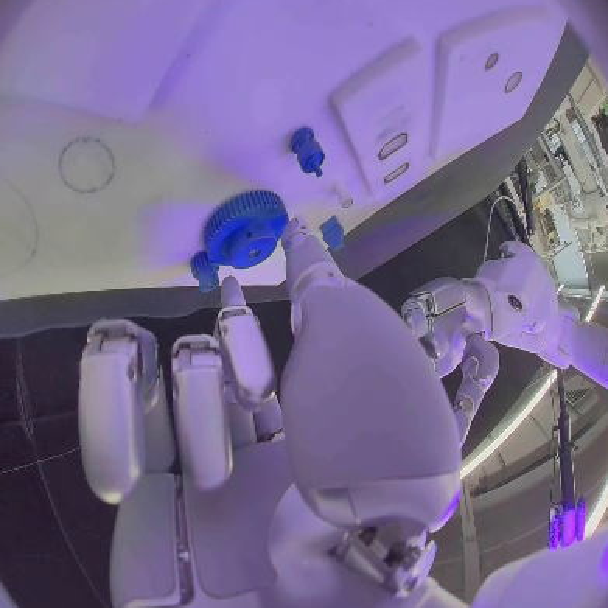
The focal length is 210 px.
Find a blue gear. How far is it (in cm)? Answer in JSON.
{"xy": [244, 229], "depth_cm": 12.3}
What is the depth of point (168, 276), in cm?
14.9
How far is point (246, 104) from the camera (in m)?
0.067
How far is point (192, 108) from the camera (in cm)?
5.7
